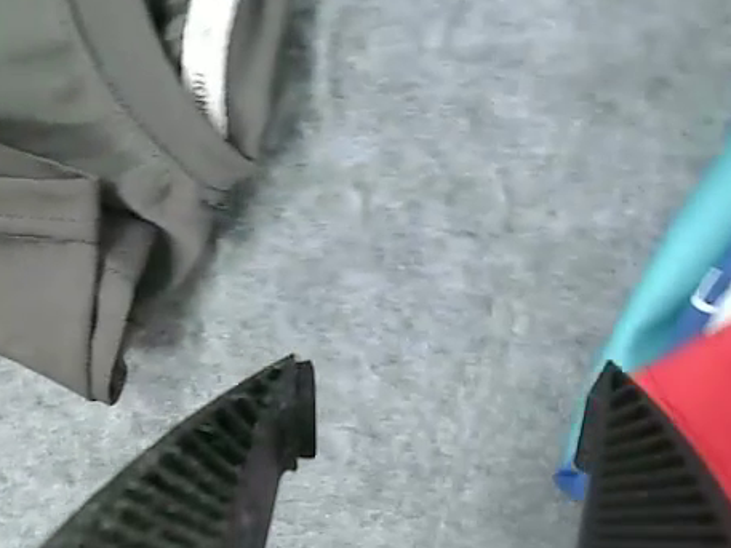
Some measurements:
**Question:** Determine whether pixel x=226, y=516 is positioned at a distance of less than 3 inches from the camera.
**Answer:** No

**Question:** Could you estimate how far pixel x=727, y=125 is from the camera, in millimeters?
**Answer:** Approx. 217 millimeters

